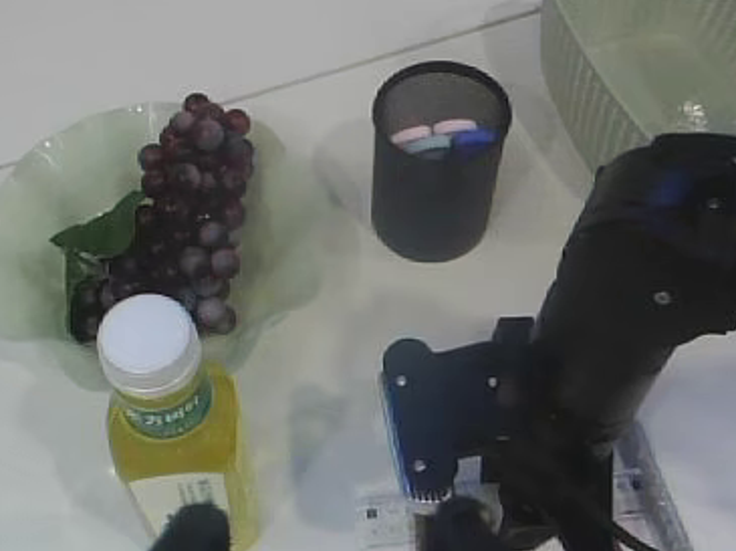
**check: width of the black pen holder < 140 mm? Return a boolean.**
True

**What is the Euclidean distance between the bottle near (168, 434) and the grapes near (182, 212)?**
Best guess: 199 mm.

